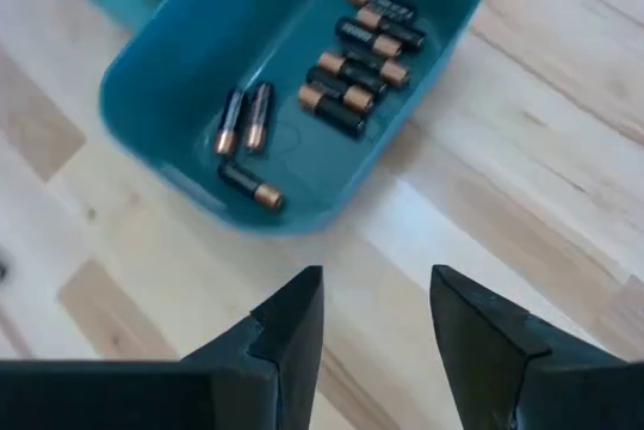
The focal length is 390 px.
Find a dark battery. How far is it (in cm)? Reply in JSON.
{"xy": [350, 30], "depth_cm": 26.3}
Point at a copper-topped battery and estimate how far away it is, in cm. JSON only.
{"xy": [225, 143], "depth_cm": 26.1}
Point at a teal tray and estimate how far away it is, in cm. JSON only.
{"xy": [209, 47], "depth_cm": 25.3}
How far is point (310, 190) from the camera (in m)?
0.26
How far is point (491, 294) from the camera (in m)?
0.08
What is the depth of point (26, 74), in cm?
31.8
